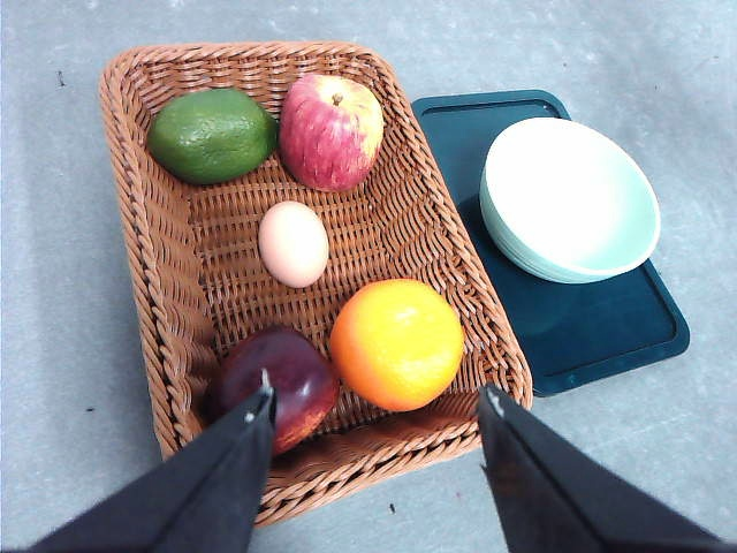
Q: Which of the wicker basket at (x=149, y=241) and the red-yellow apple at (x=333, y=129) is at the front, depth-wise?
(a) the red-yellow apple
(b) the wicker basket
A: b
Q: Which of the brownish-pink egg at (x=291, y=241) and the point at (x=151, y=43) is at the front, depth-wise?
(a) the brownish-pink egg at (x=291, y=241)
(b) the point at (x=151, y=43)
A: a
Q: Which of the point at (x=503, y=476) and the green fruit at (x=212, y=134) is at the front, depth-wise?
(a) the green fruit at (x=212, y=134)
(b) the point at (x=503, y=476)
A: b
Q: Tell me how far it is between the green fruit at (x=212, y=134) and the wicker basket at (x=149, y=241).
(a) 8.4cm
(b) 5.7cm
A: a
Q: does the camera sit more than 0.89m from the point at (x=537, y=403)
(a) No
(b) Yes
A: a
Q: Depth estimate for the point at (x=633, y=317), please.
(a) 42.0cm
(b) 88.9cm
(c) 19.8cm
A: a
